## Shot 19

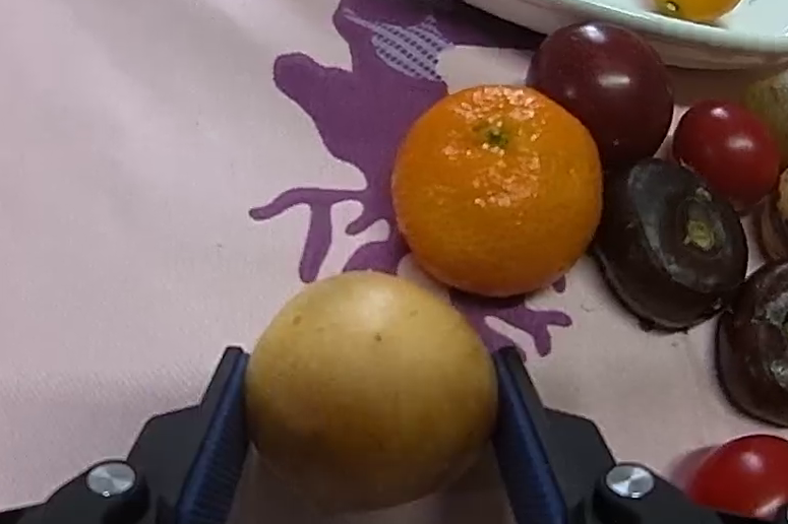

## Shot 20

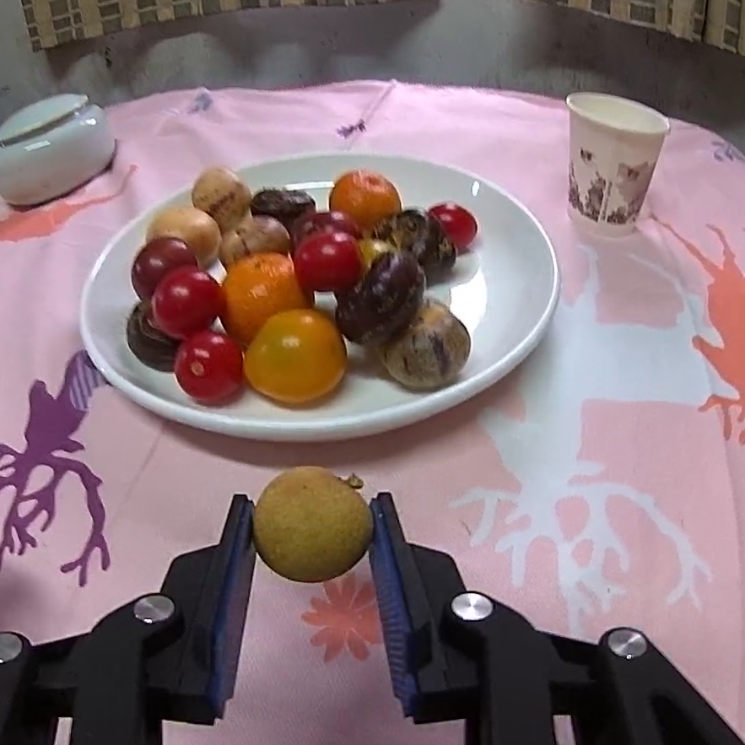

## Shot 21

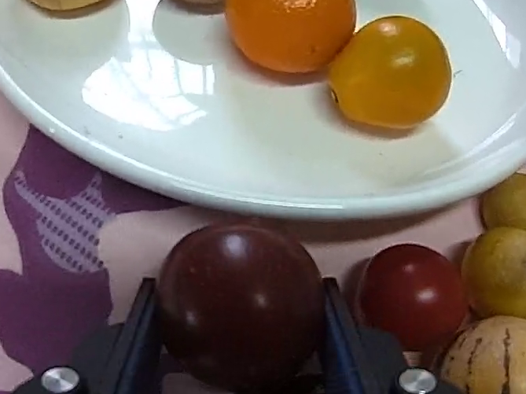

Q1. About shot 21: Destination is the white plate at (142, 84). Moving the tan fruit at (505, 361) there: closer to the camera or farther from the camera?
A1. farther

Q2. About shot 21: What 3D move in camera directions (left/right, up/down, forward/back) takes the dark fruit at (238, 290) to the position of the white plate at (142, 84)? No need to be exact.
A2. left 34 mm, up 55 mm, forward 70 mm

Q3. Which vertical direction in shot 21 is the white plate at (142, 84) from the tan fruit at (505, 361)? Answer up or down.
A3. up

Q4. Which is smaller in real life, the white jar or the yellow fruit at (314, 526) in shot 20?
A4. the yellow fruit

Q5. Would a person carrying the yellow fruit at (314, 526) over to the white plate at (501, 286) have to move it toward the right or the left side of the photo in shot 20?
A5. right

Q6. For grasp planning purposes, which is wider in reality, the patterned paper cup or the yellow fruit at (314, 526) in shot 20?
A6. the patterned paper cup

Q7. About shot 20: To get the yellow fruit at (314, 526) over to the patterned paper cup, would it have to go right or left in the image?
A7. right

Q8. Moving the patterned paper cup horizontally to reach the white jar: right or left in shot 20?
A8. left

